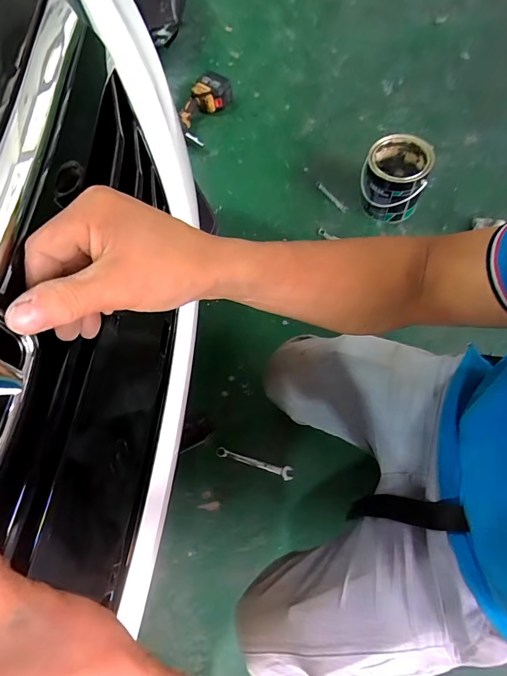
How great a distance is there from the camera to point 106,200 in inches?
8.53

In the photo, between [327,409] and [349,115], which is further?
[349,115]

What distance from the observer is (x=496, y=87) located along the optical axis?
1126mm

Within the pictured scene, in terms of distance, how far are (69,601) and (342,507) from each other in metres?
0.723

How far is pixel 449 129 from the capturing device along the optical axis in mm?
1152

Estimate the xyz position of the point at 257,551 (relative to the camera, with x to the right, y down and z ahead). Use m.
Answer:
(0.009, 0.441, 0.789)

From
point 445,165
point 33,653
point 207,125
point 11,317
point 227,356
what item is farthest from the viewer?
point 207,125

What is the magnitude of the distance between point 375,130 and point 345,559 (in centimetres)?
120.5

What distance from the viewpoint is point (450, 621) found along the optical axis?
432mm

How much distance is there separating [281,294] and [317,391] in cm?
40.1

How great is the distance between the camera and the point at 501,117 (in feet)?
3.670

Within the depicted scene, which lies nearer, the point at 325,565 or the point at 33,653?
the point at 33,653

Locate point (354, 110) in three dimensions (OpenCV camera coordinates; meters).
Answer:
(0.310, -0.702, 1.179)

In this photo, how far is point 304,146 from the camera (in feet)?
3.945

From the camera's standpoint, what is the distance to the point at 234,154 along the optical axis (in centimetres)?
125.1

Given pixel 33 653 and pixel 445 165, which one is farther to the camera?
pixel 445 165

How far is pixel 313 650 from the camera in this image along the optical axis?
47.2 centimetres

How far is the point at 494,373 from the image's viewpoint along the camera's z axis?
18.81 inches

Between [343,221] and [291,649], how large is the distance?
98.2 centimetres

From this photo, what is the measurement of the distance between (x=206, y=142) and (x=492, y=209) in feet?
2.903

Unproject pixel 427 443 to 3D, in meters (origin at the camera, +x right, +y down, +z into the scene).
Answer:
(0.251, 0.152, 0.552)

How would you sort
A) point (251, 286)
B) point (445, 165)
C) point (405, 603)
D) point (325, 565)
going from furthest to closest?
point (445, 165)
point (325, 565)
point (405, 603)
point (251, 286)

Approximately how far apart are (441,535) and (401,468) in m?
0.098
